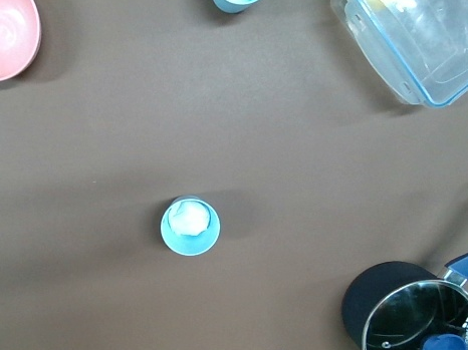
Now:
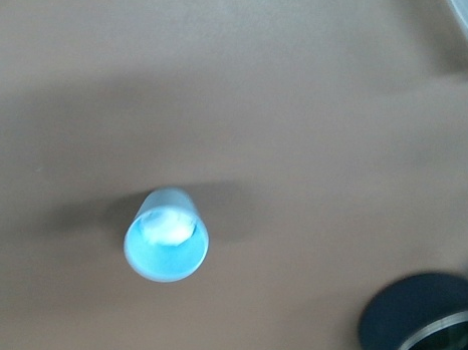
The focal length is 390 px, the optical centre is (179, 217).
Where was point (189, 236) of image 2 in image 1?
[205, 228]
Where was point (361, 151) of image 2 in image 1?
[327, 167]
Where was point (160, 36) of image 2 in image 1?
[183, 88]
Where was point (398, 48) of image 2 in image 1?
[345, 95]
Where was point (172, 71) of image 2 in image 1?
[191, 111]
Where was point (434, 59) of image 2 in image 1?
[370, 102]
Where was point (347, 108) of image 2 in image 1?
[315, 136]
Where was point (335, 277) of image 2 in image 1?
[319, 267]
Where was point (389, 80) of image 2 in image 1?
[341, 116]
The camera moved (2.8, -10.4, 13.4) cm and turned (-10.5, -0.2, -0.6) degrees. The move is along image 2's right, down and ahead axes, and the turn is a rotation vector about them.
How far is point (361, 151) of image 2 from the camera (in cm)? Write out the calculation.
Same point in image 1: (327, 167)
Lens distortion: small
With the camera's turn undone = (327, 167) rotated by (10.5, 0.2, 0.6) degrees = (336, 93)
Disparity in y = 93 - 151 = -58 px
Pixels from centre = 93 - 217 = -124 px
Depth = (focal length * move down - pixels from centre * move ahead) / disparity = (390 * (-10.4) - (-124) * 13.4) / (-58) = (-4056 - (-1661.6)) / (-58) = -2394.4 / (-58) = 41.3 cm
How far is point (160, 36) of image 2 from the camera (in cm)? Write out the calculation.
Same point in image 1: (183, 88)
Lens distortion: small
With the camera's turn undone = (183, 88) rotated by (10.5, 0.2, 0.6) degrees = (187, 3)
Disparity in y = 3 - 36 = -33 px
Pixels from centre = 3 - 217 = -214 px
Depth = (focal length * move down - pixels from centre * move ahead) / disparity = (390 * (-10.4) - (-214) * 13.4) / (-33) = (-4056 - (-2867.6)) / (-33) = -1188.4 / (-33) = 36.0 cm
